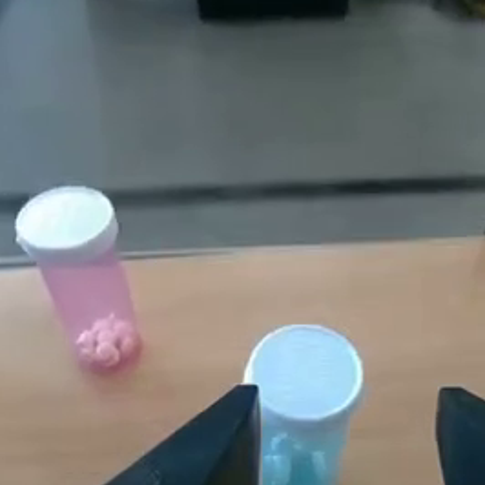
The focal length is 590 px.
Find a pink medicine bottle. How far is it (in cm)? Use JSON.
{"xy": [66, 221], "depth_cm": 16.2}
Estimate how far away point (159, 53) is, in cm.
211.4
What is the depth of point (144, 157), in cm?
173.4
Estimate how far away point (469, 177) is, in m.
1.724
